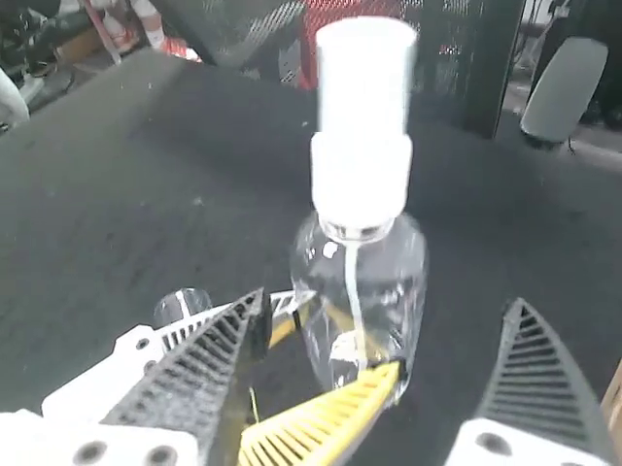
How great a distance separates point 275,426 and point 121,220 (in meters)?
0.340

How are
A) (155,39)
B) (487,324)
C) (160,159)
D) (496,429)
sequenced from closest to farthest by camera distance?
(496,429) < (487,324) < (160,159) < (155,39)

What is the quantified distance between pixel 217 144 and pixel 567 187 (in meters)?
0.343

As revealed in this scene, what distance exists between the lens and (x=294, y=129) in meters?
0.481

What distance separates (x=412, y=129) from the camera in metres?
0.463

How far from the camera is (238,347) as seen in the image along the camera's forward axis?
101 mm

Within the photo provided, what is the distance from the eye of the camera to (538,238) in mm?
360

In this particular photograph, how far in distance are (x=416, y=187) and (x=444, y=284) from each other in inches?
4.20

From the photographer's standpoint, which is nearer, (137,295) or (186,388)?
(186,388)

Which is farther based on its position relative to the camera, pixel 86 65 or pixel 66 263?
pixel 86 65

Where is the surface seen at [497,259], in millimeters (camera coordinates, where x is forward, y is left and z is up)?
(351, -152, -26)

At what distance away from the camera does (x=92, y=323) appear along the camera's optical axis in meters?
0.347

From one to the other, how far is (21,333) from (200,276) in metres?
0.144

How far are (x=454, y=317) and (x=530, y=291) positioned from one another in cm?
6.2

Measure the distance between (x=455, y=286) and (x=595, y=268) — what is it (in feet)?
0.348

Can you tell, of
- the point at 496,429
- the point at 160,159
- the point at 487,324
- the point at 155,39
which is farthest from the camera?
the point at 155,39

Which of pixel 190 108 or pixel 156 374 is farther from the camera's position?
pixel 190 108

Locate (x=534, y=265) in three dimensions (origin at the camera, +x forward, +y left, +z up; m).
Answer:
(0.344, -0.177, -0.030)

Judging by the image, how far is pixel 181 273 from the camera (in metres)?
0.371

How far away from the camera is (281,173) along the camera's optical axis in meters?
0.440

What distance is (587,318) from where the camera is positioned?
31.0 cm

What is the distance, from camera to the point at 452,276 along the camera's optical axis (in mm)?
345

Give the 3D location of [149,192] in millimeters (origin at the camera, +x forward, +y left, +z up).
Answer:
(442, 156, 35)
